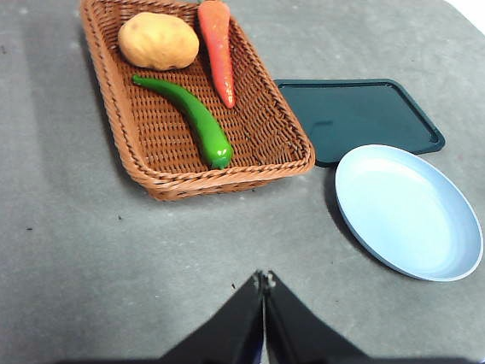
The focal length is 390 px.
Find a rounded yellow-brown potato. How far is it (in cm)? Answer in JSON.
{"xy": [158, 40], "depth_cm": 44.4}
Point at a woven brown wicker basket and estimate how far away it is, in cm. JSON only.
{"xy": [232, 173], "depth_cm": 35.6}
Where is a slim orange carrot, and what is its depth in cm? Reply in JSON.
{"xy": [218, 48], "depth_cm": 47.9}
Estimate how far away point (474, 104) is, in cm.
74.6
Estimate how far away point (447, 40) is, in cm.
89.6
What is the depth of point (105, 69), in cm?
38.2
